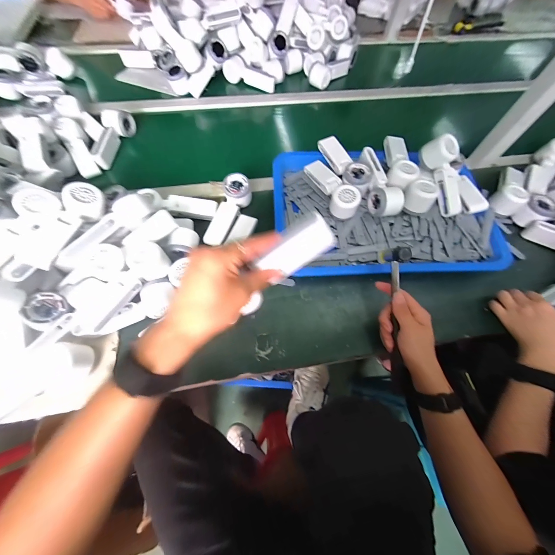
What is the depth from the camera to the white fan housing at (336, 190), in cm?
51.9
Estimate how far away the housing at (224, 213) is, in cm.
51.4
